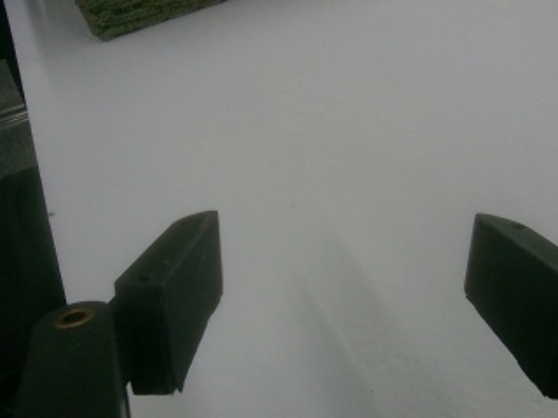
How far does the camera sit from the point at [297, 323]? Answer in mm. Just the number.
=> 185
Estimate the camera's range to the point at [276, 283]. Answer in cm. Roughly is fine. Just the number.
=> 20
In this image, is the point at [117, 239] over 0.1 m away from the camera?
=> Yes
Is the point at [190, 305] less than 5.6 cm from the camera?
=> No
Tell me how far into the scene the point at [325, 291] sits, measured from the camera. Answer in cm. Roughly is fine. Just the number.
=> 19
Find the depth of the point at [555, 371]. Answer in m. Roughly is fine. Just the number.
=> 0.07
